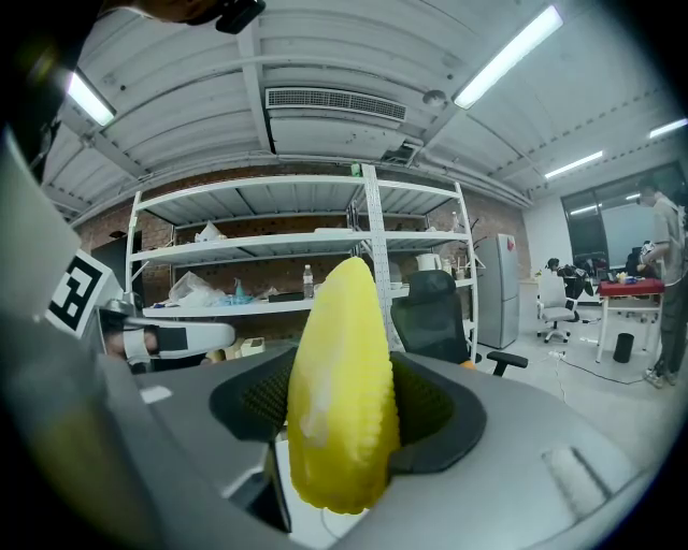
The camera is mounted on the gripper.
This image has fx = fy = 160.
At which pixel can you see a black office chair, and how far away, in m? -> <435, 312>, 0.83 metres
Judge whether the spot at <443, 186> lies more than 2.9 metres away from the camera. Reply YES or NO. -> NO
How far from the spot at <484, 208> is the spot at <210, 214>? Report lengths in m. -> Looks like 3.90 metres.
